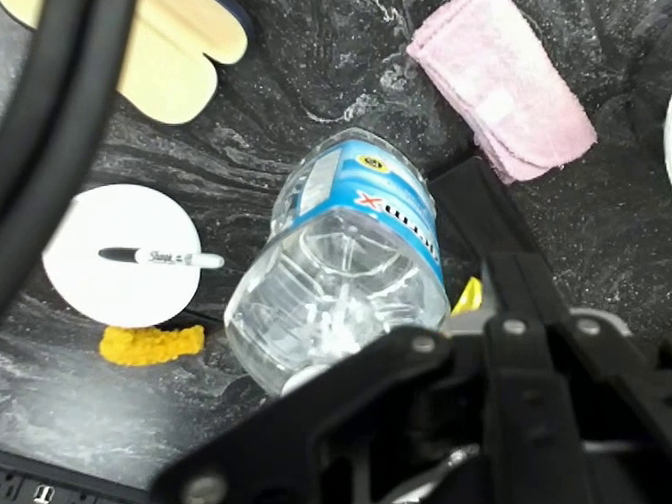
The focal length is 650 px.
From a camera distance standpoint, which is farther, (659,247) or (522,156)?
(659,247)

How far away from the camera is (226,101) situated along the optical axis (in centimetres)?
50.5

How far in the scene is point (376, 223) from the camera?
35.7 centimetres

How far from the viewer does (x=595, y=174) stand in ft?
1.673

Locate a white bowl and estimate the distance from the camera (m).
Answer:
(120, 297), 0.542 m

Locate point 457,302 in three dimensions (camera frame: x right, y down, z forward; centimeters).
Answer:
(10.6, 4.4, 56.2)

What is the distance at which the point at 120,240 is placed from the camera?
0.546 meters

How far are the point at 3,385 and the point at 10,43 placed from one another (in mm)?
318

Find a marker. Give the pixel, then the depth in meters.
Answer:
(160, 256), 0.513 meters

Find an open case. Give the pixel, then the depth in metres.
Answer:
[174,60], 0.480 metres

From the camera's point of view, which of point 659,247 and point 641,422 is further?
point 659,247

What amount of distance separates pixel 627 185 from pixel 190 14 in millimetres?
359

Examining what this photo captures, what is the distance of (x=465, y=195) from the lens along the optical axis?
49.4 centimetres

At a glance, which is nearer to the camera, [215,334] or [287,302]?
[287,302]

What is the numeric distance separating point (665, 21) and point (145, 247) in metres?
0.433

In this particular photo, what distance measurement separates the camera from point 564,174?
512 millimetres

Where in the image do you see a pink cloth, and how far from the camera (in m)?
(503,84), 0.460 m

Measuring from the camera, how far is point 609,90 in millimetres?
479

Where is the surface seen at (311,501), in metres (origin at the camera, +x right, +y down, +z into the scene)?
(-0.003, 0.033, 0.088)

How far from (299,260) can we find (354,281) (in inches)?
1.20

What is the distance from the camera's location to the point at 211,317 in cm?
59.5
